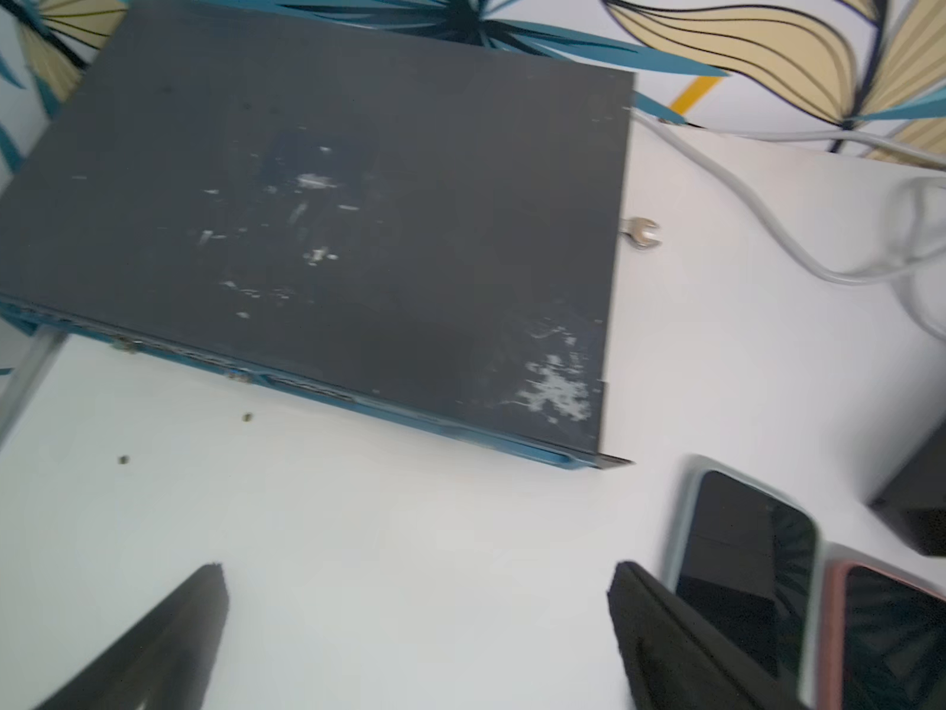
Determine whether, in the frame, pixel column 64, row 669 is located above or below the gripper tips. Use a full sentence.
In the frame, pixel column 64, row 669 is below the gripper tips.
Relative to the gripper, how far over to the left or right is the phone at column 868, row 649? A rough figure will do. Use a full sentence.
The TCP must translate sideways to align with the phone at column 868, row 649, by 0.25 meters right.
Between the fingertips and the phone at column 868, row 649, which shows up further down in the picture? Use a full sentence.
The phone at column 868, row 649 is further down in the picture.
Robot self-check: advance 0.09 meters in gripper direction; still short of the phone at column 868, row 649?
No
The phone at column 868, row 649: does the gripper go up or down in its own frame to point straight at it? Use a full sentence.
For pointing at the phone at column 868, row 649, the required vertical shift in the end effector's frame is down.
